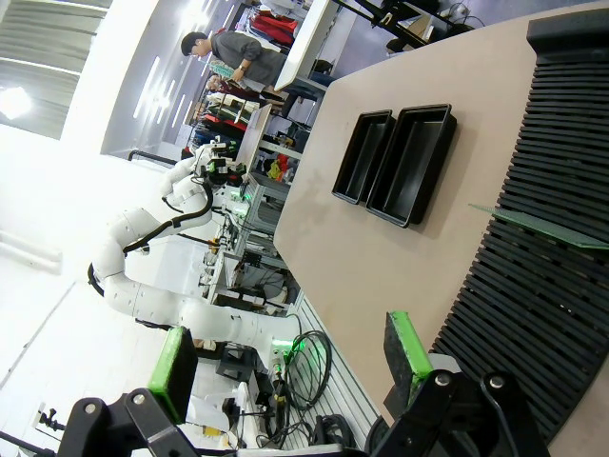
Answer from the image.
**Estimate the true distance between point x=481, y=25 and point x=67, y=18. [inches] Just the number.**
169.7

**When you look at this picture and think about how far things are from the camera, which would you say is nearer, point x=481, y=25 or point x=67, y=18?**
point x=481, y=25

**Find the distance between point x=377, y=443 and the camera. [inches] Just the number.**
23.2

**If I'm looking through this camera, how far away is point x=157, y=44? [inches] Just the number.**
157.9

**how far between point x=341, y=397 and point x=558, y=369
[inches] Just the number.**
26.1

**So which is further, point x=336, y=247 or point x=558, y=369?**
point x=336, y=247

**Compute the depth of point x=341, y=397 in camera coordinates. [inches] Just the number.**
31.2

